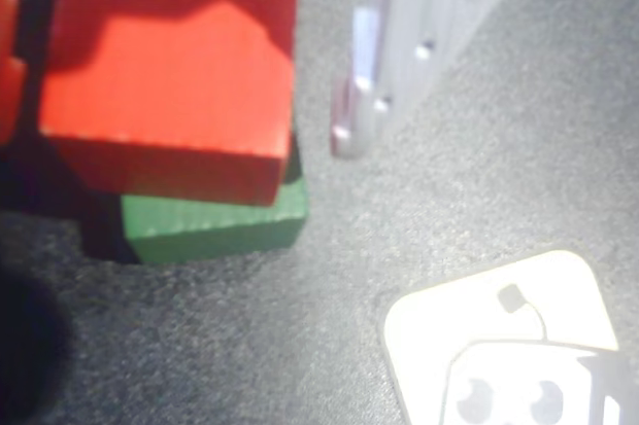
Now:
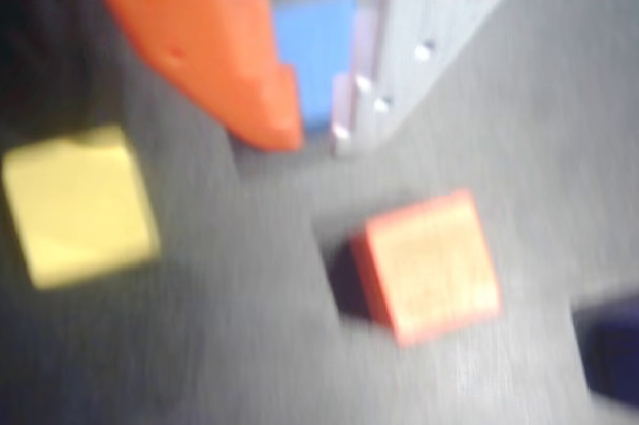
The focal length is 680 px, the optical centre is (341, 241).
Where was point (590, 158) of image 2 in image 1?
out of view
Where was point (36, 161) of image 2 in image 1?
out of view
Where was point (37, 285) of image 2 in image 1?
out of view
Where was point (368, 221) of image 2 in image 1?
out of view
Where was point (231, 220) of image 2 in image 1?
out of view
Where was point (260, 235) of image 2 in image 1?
out of view
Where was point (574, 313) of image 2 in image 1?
out of view
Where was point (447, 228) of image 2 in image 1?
out of view
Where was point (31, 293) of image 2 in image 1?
out of view
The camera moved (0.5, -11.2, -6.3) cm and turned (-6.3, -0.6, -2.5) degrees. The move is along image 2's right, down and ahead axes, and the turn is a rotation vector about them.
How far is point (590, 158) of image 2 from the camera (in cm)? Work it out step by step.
Same point in image 1: out of view, so can't triangulate
Depth ≈ 21.9 cm
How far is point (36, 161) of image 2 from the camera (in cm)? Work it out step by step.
Same point in image 1: out of view, so can't triangulate
Depth ≈ 16.6 cm
